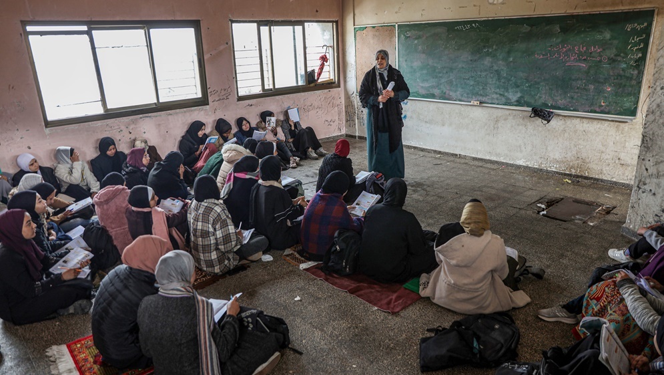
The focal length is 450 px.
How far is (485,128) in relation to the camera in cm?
718

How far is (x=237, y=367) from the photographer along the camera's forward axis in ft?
8.48

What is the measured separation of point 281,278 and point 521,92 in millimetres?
4711

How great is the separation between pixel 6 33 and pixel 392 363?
19.4ft

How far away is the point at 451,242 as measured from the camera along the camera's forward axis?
3186mm

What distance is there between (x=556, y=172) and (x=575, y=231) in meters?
2.10

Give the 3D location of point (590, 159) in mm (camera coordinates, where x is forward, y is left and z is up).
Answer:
(6129, -3553, 385)

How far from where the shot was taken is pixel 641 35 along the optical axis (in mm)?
5344

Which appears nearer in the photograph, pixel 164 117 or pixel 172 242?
pixel 172 242

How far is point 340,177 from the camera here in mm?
3869

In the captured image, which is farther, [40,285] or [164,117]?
[164,117]

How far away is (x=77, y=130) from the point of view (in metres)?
6.19

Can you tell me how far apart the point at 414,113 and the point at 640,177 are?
4.39 m

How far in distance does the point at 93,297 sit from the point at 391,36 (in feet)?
21.4

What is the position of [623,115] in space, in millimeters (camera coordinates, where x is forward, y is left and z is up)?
(5703, -3724, 920)

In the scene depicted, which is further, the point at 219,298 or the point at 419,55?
the point at 419,55

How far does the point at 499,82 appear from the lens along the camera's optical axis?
679cm

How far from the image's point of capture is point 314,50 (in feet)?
28.9

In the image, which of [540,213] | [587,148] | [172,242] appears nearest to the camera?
[172,242]

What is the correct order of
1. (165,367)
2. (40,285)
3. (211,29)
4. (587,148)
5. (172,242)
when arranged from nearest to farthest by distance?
(165,367)
(40,285)
(172,242)
(587,148)
(211,29)

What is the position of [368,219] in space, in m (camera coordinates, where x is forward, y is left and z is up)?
(3.62, -0.29, -0.26)

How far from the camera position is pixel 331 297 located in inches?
142

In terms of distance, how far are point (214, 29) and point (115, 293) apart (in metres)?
5.75
